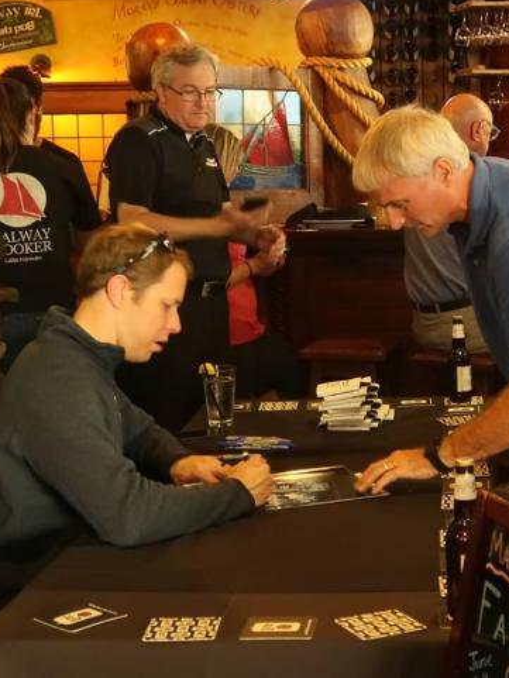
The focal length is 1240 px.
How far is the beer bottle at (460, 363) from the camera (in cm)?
354.5
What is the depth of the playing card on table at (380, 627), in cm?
187.7
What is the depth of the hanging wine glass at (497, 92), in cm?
796.9
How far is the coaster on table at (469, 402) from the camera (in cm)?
356.4
